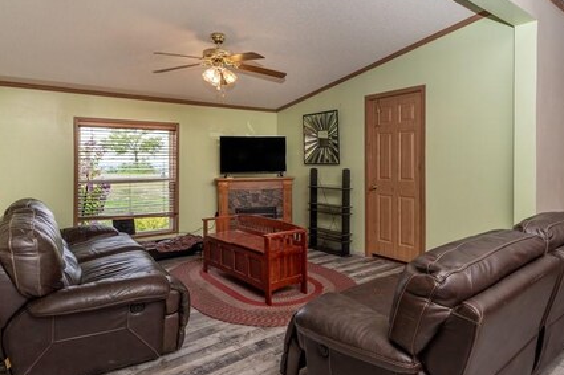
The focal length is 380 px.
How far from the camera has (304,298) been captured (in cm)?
349

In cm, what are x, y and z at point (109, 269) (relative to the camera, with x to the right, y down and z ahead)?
(-121, 58, 279)

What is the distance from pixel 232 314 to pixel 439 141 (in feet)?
9.16

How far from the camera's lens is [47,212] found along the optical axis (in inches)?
115

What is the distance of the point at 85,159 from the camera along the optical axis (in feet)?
16.5

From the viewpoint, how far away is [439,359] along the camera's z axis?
50.8 inches

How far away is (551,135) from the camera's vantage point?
3.15 metres

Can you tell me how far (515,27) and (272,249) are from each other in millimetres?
2825

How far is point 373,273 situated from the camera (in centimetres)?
428

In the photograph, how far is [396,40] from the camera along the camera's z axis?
160 inches

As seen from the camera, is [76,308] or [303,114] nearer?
[76,308]

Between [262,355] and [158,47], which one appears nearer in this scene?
[262,355]

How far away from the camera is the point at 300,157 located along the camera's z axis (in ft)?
19.9

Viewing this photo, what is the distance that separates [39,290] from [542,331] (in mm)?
2630

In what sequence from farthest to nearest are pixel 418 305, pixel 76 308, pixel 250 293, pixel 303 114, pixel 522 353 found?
pixel 303 114 → pixel 250 293 → pixel 76 308 → pixel 522 353 → pixel 418 305

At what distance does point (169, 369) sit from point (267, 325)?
2.68ft

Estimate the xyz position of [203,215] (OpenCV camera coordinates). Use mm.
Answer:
(-1158, 421, 5868)

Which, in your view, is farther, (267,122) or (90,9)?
(267,122)

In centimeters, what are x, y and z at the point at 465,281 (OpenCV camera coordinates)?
(61, 31, 123)

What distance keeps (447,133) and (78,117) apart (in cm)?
440

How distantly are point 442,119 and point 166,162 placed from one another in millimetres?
3731

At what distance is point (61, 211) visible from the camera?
4.88m

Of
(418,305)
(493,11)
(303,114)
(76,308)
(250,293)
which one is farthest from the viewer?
(303,114)
